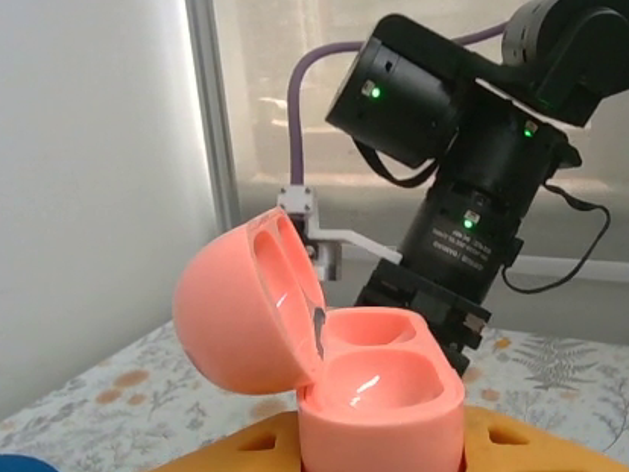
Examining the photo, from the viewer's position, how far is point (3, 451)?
648 millimetres

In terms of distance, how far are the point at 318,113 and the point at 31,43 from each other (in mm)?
400

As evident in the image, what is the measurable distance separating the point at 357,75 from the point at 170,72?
27.33 inches

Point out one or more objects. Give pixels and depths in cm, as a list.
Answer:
- coral-pink charging case (379, 442): 6.5 cm

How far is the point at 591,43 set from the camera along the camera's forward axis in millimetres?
271

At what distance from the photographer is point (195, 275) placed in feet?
0.235

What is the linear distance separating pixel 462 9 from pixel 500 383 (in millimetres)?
486

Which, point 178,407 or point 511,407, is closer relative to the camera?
point 511,407

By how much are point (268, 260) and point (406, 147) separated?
0.770ft

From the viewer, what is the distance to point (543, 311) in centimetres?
85.0

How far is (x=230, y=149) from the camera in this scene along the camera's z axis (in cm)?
99.2

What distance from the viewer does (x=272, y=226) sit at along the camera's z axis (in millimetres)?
90

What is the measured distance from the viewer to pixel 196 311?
70 mm

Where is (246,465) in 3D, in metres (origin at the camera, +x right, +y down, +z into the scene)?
(-0.008, 0.029, 0.077)

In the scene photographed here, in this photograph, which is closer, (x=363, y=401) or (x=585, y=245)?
(x=363, y=401)

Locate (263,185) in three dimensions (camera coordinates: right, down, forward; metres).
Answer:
(-0.083, -0.085, 1.019)

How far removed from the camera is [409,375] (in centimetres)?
7.5

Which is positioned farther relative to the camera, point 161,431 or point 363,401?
point 161,431
